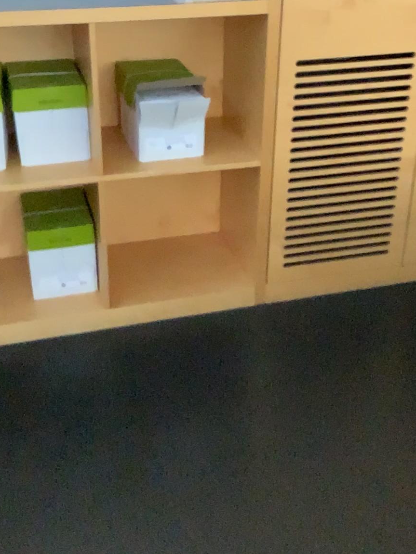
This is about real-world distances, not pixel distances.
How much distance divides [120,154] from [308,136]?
25.1 inches

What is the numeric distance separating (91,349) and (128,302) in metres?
0.23

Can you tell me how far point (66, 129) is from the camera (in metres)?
2.41

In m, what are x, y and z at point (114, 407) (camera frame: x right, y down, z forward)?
(-0.28, 0.38, 2.32)

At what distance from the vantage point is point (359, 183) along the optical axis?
2671 mm

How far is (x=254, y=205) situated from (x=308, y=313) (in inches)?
16.7

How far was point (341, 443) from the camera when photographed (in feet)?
7.18

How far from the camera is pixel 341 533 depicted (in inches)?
76.2

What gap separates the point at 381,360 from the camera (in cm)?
251

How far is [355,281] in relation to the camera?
9.36ft

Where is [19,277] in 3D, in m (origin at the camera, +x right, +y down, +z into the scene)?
(-0.68, 0.00, 2.80)

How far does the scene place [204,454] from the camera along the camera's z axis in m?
2.15

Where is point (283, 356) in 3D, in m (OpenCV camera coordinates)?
(0.24, 0.25, 2.52)

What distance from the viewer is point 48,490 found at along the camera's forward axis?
6.68ft

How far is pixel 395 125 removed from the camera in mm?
2588

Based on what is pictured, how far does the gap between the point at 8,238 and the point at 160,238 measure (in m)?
0.57
